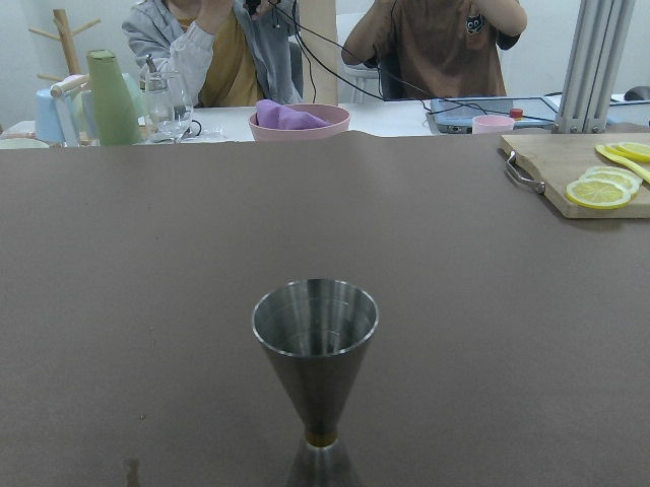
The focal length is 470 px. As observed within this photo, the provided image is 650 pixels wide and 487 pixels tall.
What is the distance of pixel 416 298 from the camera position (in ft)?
1.231

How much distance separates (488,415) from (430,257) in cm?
17.8

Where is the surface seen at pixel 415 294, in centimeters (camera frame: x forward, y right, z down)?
(38.1, 7.3, 3.9)

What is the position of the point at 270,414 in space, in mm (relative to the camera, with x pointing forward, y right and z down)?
(281, -33, 100)

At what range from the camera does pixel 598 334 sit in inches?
13.08

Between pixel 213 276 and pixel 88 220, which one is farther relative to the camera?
pixel 88 220

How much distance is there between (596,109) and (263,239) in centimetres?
55.1

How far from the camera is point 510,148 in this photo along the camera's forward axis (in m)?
0.637

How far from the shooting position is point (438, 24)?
1527 mm

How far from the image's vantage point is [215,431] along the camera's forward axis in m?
0.271

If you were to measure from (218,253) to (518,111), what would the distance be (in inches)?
33.98

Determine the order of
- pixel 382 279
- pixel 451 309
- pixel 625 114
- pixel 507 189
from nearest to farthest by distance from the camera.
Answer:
pixel 451 309 → pixel 382 279 → pixel 507 189 → pixel 625 114

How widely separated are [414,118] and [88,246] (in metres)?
0.947

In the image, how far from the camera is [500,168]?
2.007 feet

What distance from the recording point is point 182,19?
1.325 m

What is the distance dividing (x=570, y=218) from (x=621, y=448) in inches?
11.23

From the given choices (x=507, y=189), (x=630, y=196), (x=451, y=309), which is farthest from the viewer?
(x=507, y=189)

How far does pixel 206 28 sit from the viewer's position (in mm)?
1228

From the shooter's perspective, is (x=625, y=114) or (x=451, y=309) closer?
(x=451, y=309)

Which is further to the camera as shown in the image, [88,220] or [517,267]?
[88,220]

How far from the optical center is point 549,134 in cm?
67.5

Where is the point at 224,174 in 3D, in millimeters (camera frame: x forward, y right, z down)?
(631, -135, -97)

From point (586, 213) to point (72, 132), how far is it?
0.865 m
